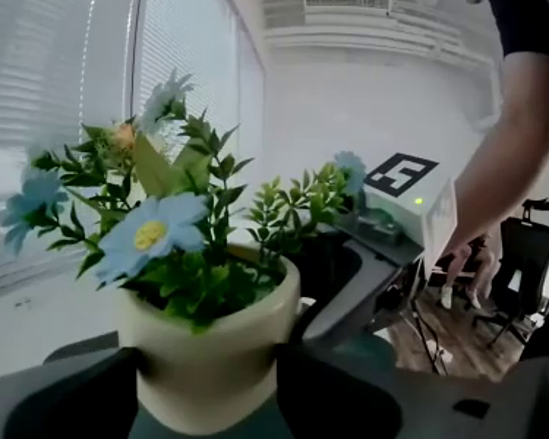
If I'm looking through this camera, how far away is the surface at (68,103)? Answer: The camera is separated from the surface at (68,103) by 33.8 centimeters.
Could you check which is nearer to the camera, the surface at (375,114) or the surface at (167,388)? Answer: Of the surface at (375,114) and the surface at (167,388), the lower depth value goes to the surface at (167,388).
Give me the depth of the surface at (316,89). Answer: The surface at (316,89) sits 265.5 centimeters from the camera.
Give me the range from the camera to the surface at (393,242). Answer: From where the picture was taken, the surface at (393,242) is about 17.1 centimeters away.
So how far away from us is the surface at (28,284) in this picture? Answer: The camera depth at the surface at (28,284) is 23.9 centimeters.
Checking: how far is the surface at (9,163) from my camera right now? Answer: The surface at (9,163) is at a depth of 22.1 centimeters.
